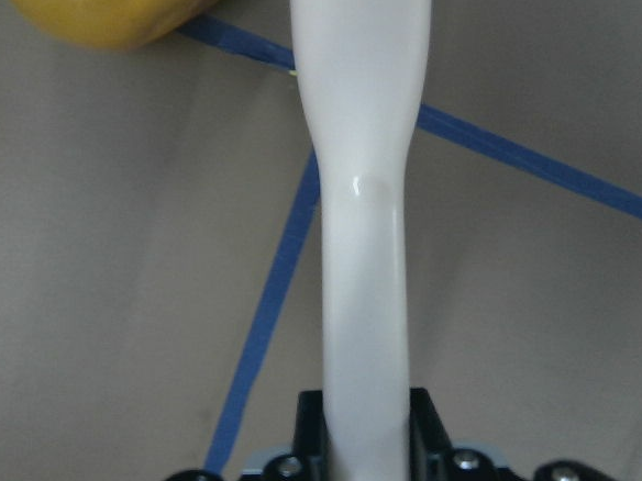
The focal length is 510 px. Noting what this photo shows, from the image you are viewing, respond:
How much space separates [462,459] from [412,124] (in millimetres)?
89

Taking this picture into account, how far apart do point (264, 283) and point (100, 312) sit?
0.209 feet

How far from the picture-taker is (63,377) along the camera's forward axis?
19.8 cm

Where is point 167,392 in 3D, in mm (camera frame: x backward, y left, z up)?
(-208, 62, -62)

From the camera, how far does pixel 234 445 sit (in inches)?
8.61

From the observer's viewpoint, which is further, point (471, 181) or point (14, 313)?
point (471, 181)

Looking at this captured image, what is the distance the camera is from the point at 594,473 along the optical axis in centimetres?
10.5

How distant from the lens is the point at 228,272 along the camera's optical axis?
204 mm

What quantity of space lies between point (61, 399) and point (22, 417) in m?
0.016

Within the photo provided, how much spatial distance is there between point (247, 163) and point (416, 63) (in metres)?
0.081

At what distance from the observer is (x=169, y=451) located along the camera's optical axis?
21.3 cm

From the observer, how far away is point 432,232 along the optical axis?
0.717 feet

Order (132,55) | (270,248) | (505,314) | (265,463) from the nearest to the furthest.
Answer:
(265,463), (132,55), (270,248), (505,314)

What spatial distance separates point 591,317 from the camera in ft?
0.803

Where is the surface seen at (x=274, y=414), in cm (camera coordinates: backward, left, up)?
(-22.0, 2.0, -7.5)

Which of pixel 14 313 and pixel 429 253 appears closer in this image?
pixel 14 313

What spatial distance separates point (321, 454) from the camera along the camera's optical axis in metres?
0.127

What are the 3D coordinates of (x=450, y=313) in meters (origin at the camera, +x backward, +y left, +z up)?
(-0.228, -0.058, -0.033)

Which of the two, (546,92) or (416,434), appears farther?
(546,92)

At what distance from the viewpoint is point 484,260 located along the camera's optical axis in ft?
0.742

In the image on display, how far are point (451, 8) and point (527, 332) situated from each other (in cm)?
14.7

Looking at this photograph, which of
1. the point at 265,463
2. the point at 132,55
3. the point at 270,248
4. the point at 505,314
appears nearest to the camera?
the point at 265,463
